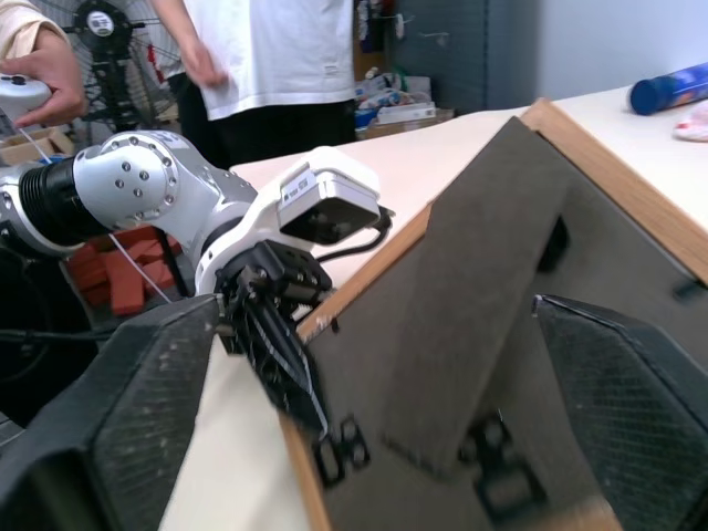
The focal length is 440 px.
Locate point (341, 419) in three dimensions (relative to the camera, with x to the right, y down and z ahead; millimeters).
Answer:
(-3, 63, 176)

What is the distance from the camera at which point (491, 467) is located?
5.16 inches

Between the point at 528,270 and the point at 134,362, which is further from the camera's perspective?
the point at 528,270

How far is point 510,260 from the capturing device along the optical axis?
0.14 m

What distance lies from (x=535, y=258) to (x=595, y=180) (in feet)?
0.10

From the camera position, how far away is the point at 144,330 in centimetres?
7.3

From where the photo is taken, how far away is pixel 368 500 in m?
0.16

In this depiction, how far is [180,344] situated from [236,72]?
0.94 meters

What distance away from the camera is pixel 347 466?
169 millimetres

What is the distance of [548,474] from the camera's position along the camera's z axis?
0.12 meters

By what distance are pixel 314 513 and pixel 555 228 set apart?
0.465ft

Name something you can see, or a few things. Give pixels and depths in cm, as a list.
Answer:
- white shirt (278, 56): 89.4 cm
- fold-out easel stand (476, 322): 14.2 cm

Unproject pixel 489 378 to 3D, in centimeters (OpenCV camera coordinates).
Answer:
(4.4, 3.5, 13.5)

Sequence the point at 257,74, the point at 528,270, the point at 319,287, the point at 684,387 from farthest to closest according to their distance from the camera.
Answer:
1. the point at 257,74
2. the point at 319,287
3. the point at 528,270
4. the point at 684,387

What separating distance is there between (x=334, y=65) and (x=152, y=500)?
3.178 feet

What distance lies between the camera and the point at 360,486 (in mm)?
163

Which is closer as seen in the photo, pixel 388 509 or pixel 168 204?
pixel 388 509

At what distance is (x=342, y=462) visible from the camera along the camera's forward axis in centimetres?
17.0
